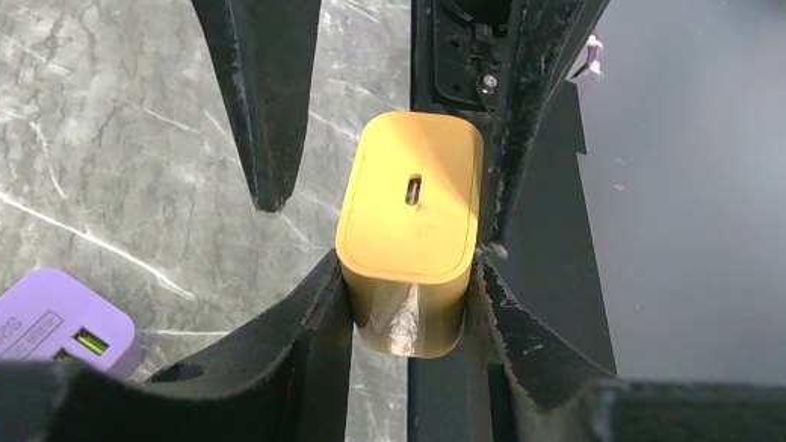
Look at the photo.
In this photo, the way the purple power strip must go, left or right, to reach the yellow charger plug is right.
Against the yellow charger plug, in depth from the camera, the purple power strip is farther.
The vertical direction in the picture that takes the yellow charger plug to the purple power strip is down.
